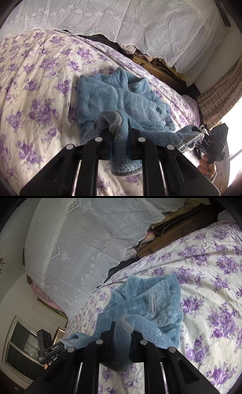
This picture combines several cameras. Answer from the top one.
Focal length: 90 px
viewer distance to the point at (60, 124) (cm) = 16.2
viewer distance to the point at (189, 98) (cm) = 64.7
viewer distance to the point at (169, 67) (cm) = 63.1
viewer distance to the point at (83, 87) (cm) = 23.2
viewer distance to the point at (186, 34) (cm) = 38.9
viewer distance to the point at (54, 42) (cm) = 26.9
